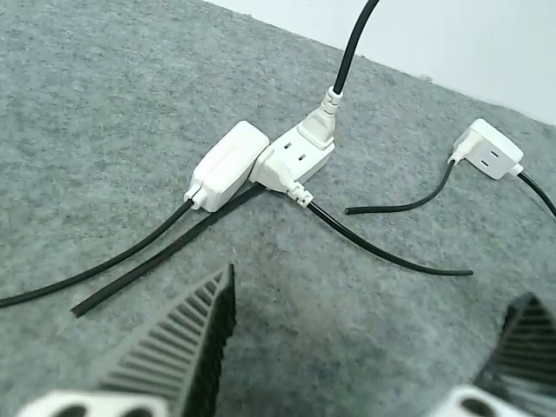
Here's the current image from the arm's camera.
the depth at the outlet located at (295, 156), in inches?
Somewhere near 9.6 inches.
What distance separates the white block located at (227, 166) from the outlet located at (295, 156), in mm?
Looks like 56 millimetres.
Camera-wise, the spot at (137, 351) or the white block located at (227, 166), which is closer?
The spot at (137, 351) is nearer.
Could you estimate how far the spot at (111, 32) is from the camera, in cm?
29.5 centimetres, roughly.
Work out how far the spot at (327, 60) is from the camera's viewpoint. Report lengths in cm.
38.1 centimetres from the camera.
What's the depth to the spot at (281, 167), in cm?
22.3 centimetres.
